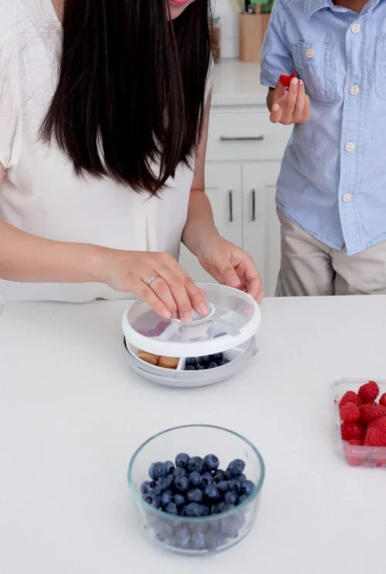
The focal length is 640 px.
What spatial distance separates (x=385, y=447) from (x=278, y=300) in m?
0.42

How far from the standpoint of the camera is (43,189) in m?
1.08

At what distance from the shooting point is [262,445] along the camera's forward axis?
734 mm

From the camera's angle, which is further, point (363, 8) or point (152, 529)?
point (363, 8)

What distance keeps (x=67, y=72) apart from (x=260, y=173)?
1.26 m

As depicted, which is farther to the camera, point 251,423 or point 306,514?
point 251,423

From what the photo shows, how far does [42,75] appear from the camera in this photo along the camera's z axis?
99 centimetres

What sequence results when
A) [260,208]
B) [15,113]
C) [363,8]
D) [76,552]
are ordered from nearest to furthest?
[76,552]
[15,113]
[363,8]
[260,208]

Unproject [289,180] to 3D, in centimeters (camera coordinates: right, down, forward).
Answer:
(21, -23, 139)

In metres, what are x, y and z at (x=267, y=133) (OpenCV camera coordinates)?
(0.24, -0.50, 2.07)

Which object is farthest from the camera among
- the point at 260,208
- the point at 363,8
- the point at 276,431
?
the point at 260,208

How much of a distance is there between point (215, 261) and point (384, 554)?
0.57 m

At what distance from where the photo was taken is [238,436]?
667 mm

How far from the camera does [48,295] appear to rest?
1.17 metres

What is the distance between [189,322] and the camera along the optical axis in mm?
848

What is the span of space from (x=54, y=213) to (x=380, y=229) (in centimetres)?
66

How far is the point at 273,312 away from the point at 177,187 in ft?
1.12

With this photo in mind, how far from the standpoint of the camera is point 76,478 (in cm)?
69

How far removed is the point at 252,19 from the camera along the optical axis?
7.65 ft

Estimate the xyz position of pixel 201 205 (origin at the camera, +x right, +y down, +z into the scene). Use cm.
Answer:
(2, -17, 130)

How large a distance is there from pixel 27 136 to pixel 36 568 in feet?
2.21

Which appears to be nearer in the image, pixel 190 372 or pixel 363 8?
pixel 190 372

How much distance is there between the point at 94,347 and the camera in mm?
945
